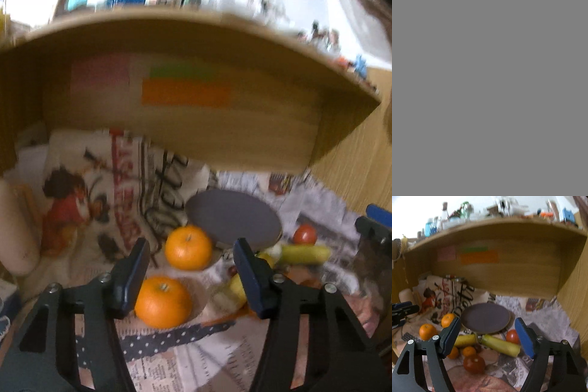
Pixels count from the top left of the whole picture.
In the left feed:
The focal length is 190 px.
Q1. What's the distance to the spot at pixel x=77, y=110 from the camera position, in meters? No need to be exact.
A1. 0.33 meters.

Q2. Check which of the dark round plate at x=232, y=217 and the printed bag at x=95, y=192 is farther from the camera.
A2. The dark round plate.

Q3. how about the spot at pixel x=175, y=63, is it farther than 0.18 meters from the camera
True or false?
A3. True.

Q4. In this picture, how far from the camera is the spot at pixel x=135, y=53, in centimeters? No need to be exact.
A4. 30 centimeters.

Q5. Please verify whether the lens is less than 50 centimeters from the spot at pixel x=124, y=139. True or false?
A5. True.

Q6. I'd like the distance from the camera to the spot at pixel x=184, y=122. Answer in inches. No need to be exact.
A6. 16 inches.

